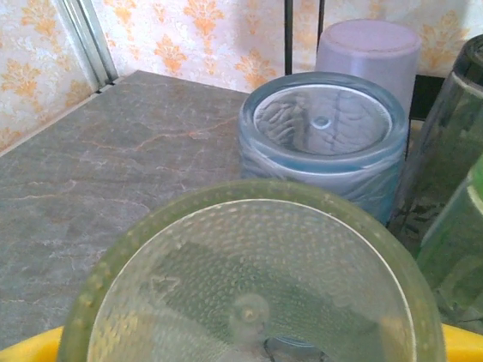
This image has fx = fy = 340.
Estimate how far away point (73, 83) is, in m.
0.54
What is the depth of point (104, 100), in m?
0.48
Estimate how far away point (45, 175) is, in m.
0.37
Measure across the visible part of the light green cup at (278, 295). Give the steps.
Physical size ≈ 6.0 cm
Edge pixels: (80, 295), (431, 295)
Size in pixels = 431 − 80 = 351 px
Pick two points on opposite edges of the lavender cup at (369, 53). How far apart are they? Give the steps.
Physical size ≈ 6.4 cm
Edge pixels: (323, 30), (415, 76)
Size in pixels = √((415 − 323)² + (76 − 30)²) = 103 px
